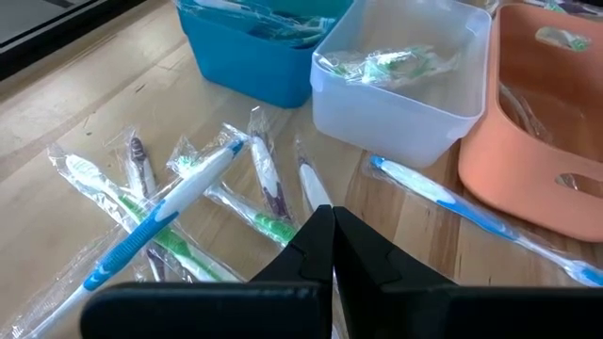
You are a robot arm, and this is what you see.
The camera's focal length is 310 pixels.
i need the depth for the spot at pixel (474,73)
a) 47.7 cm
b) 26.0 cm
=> b) 26.0 cm
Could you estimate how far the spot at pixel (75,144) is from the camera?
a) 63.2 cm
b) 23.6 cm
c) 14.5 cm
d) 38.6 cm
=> b) 23.6 cm
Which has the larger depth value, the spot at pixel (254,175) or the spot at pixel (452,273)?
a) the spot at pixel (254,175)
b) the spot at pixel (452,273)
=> a) the spot at pixel (254,175)
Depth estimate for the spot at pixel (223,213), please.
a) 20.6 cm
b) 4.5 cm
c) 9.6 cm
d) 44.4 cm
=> a) 20.6 cm
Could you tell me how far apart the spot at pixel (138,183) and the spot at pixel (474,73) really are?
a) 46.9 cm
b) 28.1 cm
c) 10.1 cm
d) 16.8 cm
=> b) 28.1 cm
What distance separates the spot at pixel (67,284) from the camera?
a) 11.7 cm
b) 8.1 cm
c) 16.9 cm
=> c) 16.9 cm
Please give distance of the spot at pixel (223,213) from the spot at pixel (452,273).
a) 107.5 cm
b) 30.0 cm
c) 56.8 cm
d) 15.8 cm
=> d) 15.8 cm
